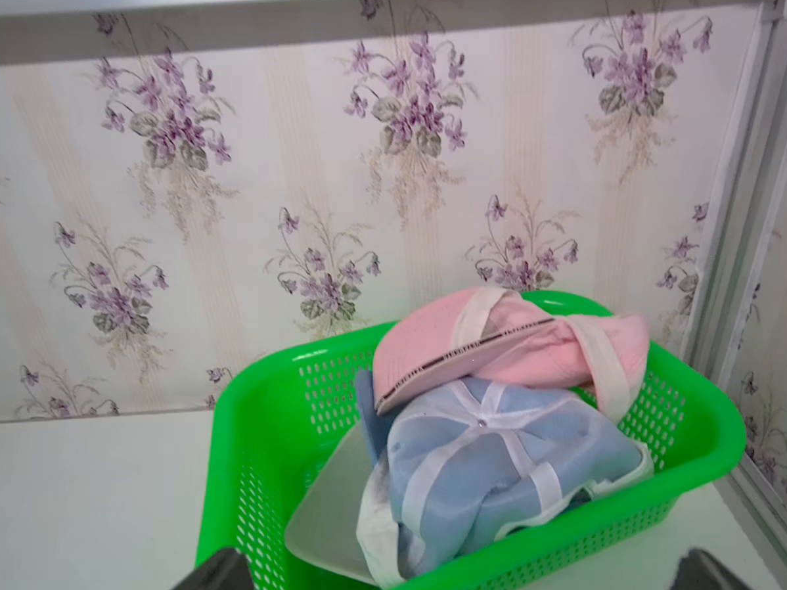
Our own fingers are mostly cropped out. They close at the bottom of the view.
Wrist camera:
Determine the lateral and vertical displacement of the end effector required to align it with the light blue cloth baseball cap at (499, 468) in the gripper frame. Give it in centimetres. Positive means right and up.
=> (2.8, -10.9)
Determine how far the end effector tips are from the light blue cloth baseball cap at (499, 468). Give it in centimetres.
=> 18.1
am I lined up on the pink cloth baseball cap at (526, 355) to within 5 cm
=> No.
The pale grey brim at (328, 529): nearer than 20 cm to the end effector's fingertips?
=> No.
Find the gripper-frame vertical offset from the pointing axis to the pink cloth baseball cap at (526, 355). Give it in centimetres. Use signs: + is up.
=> -8.2
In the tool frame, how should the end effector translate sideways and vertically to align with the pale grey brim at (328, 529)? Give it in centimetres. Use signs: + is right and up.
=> (-10.1, -20.9)
